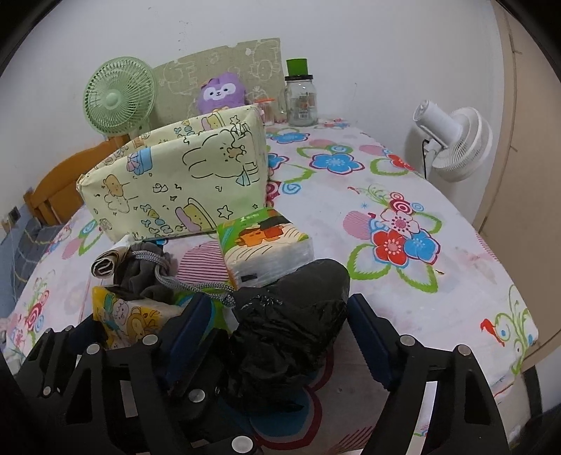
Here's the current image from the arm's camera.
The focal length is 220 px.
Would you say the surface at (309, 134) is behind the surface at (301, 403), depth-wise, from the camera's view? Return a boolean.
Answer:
true
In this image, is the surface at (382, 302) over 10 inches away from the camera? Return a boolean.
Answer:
false
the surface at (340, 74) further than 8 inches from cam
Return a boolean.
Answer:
true
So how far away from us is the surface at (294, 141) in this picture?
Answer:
about 15.6 inches
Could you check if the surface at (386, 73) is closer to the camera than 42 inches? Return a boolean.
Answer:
true
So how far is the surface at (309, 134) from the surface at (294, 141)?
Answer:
about 2.3 inches
